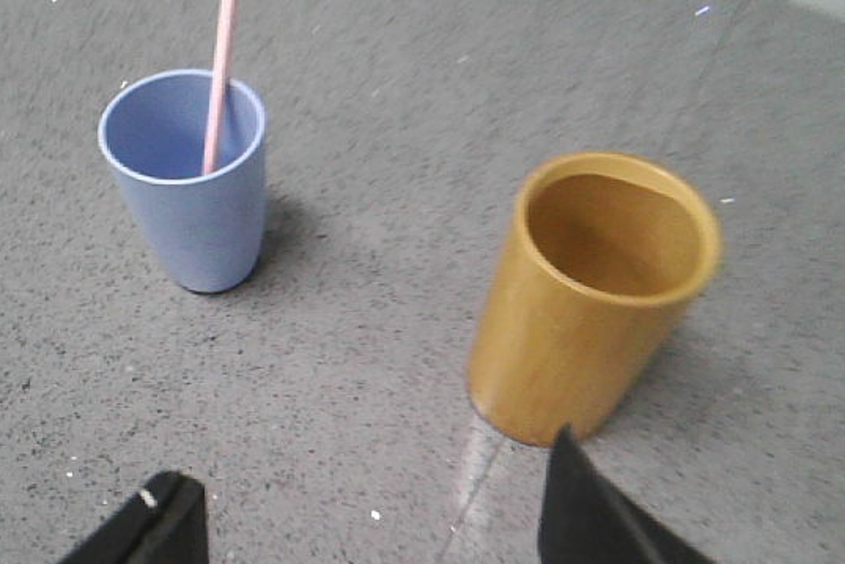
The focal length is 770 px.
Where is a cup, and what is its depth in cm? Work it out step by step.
Location: (612, 249)
Opposite edges: (480, 413), (663, 169)
Apparent size = sqrt((663 - 480)^2 + (413 - 169)^2) = 305 px
Actual size ≈ 14.8 cm
Depth = focal length * actual size / apparent size = 770 * 14.8 / 305 = 37.4 cm
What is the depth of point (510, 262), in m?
0.32
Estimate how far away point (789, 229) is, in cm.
48.9
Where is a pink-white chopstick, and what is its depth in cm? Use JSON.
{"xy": [224, 32], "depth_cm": 37.4}
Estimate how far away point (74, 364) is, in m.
0.42
